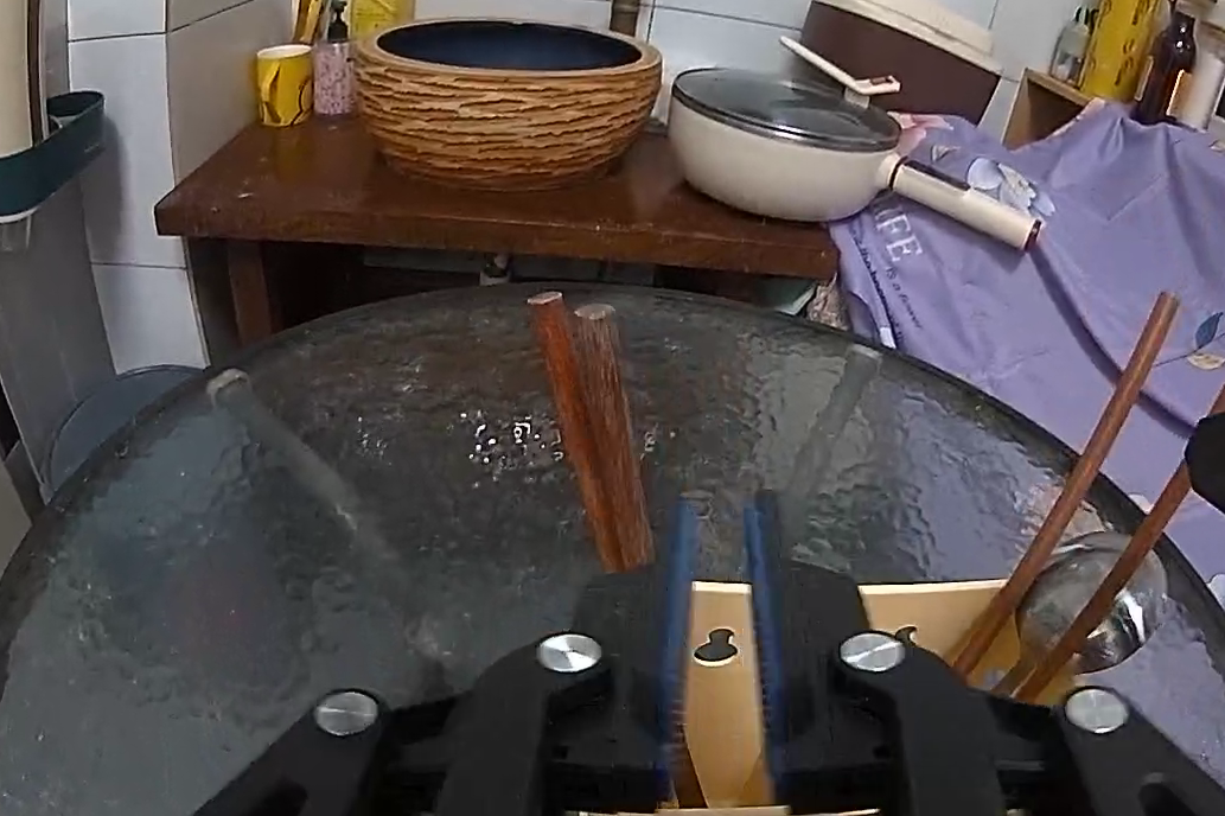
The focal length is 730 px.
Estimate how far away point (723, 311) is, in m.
0.645
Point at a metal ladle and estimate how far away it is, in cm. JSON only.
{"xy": [1065, 592], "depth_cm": 19.4}
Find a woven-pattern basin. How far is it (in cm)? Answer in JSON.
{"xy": [509, 99], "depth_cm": 68.6}
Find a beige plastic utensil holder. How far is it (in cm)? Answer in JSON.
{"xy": [914, 614], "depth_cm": 20.9}
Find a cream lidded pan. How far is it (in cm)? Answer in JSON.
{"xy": [784, 146], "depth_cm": 75.2}
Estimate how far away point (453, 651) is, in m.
0.311
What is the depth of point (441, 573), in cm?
34.9
